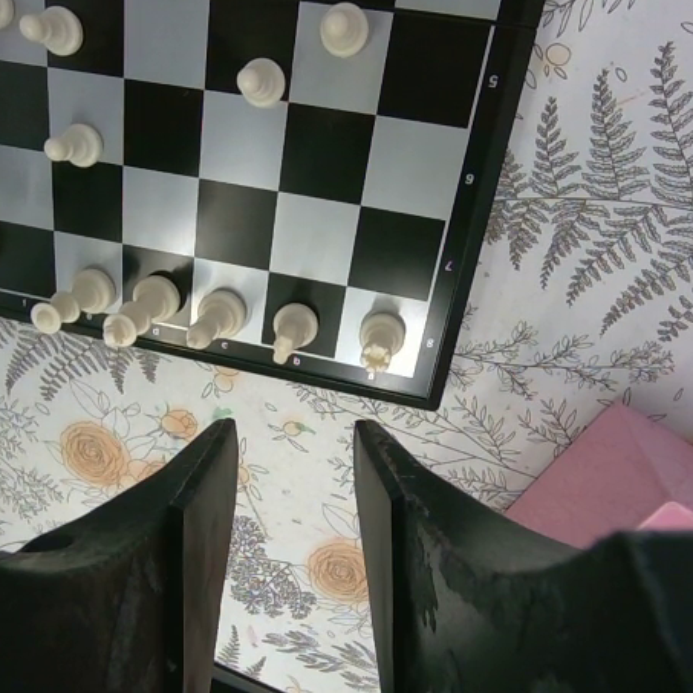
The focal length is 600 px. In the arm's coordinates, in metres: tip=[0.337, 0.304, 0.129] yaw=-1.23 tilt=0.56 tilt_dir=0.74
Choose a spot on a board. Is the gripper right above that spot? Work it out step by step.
Board: pixel (341, 199)
Where the gripper would land: (353, 322)
Offset right in the picture ~ -0.005 m
Offset up in the picture ~ 0.048 m
Picture right, in the arm's axes = (cos(yaw), sin(yaw)) = (cos(-1.23), sin(-1.23)) = (0.334, -0.942)
Picture up, in the arm's axes = (-sin(yaw), cos(yaw)) = (0.942, 0.334)
Move = offset right * picture right + offset up * picture up = -0.005 * (0.334, -0.942) + 0.048 * (0.942, 0.334) = (0.044, 0.021) m
Goal = tip + move = (0.337, 0.304) + (0.044, 0.021) = (0.381, 0.325) m
Length of the move = sqrt(0.044**2 + 0.021**2) = 0.049 m
Lined up (within 0.02 m)? 0.049 >= 0.02, so no
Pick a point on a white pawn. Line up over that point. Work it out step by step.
White pawn: pixel (55, 28)
Where the gripper would land: (353, 322)
Offset right in the picture ~ -0.106 m
Offset up in the picture ~ 0.109 m
Picture right, in the arm's axes = (cos(yaw), sin(yaw)) = (cos(-1.23), sin(-1.23)) = (0.334, -0.942)
Picture up, in the arm's axes = (-sin(yaw), cos(yaw)) = (0.942, 0.334)
Move = offset right * picture right + offset up * picture up = -0.106 * (0.334, -0.942) + 0.109 * (0.942, 0.334) = (0.067, 0.136) m
Goal = tip + move = (0.337, 0.304) + (0.067, 0.136) = (0.404, 0.440) m
Length of the move = sqrt(0.067**2 + 0.136**2) = 0.152 m
Lined up to begin with (within 0.02 m)? 0.152 >= 0.02, so no
